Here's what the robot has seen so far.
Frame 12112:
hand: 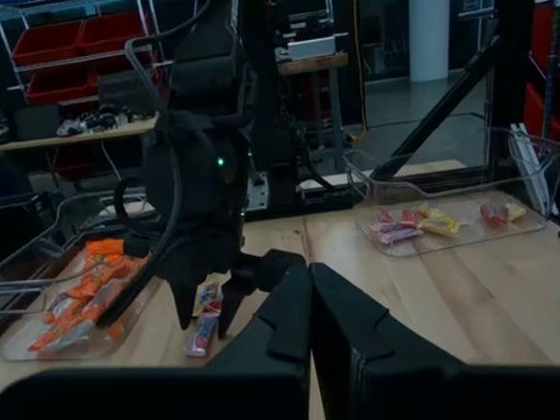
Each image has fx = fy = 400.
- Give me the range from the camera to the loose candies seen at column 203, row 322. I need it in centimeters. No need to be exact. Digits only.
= 42
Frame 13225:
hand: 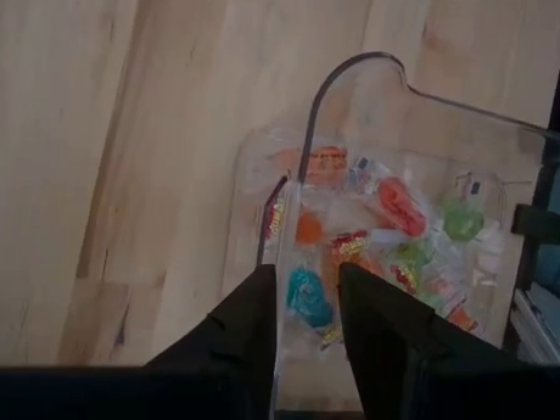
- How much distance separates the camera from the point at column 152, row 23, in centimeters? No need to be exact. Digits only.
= 21
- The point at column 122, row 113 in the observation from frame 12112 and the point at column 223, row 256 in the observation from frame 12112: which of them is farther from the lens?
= point at column 122, row 113 in the observation from frame 12112
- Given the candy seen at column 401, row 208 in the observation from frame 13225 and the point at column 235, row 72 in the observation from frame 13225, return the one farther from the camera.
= candy seen at column 401, row 208 in the observation from frame 13225
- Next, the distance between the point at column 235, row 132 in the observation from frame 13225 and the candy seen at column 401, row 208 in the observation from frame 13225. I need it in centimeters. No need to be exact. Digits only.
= 13
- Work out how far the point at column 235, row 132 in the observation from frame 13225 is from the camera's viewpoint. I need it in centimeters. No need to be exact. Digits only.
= 23
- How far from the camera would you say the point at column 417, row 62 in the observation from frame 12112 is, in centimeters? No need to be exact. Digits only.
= 467
